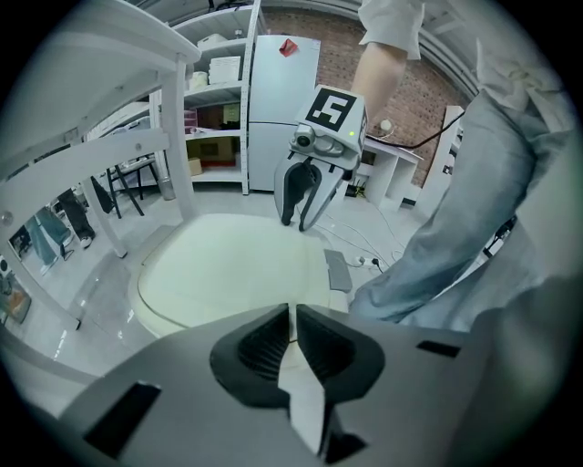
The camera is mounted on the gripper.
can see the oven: no
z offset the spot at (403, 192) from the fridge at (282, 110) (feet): 1.8
